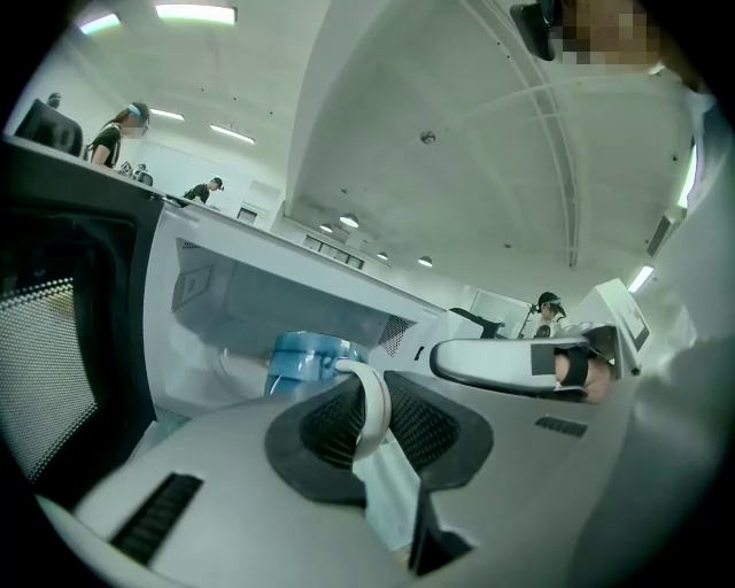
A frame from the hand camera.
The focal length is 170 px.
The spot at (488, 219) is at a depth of 116 in.
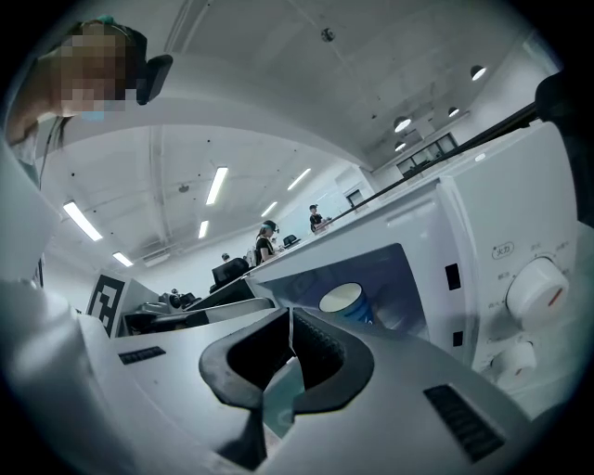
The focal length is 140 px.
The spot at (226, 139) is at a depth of 90 in.
